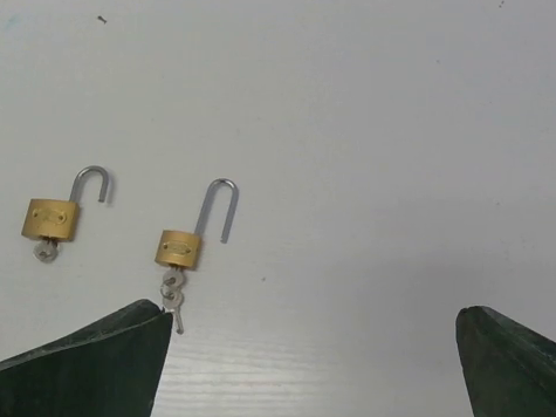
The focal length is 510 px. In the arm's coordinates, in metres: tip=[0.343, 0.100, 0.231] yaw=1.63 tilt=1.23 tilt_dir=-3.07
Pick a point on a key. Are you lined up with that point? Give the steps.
Key: at (172, 294)
Spot straight below the gripper: (319, 390)
Error right in the picture ≈ -0.111 m
Error up in the picture ≈ 0.069 m
Picture right, in the arm's axes = (cos(yaw), sin(yaw)) = (cos(1.63), sin(1.63)) = (-0.059, 0.998)
Picture up, in the arm's axes = (-sin(yaw), cos(yaw)) = (-0.998, -0.059)
Move = error right × picture right + error up × picture up = -0.111 × (-0.059, 0.998) + 0.069 × (-0.998, -0.059) = (-0.062, -0.115) m
Target = tip + move = (0.343, 0.100) + (-0.062, -0.115) = (0.281, -0.015) m
Length of the move = √((-0.062)² + (-0.115)²) = 0.131 m
Lined up (within 0.02 m)? 0.131 ≥ 0.02, so no
